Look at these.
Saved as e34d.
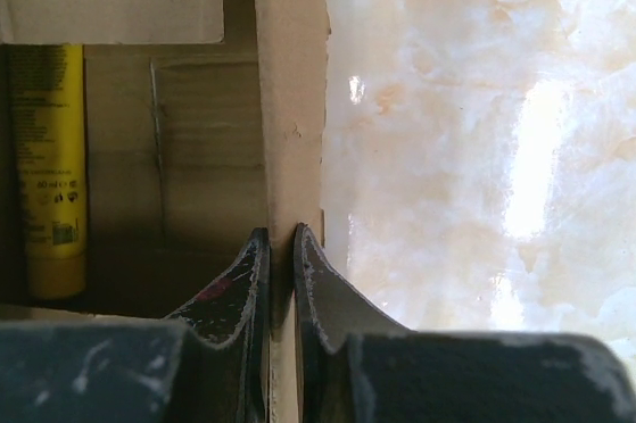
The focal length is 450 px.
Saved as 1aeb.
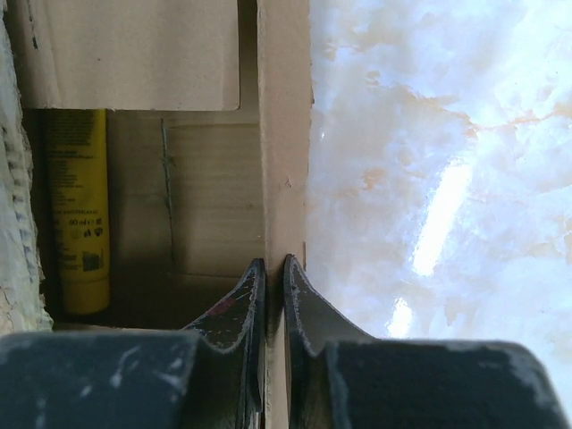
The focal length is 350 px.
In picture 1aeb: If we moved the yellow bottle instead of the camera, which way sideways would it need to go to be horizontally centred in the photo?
Right.
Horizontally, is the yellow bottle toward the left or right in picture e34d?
Left.
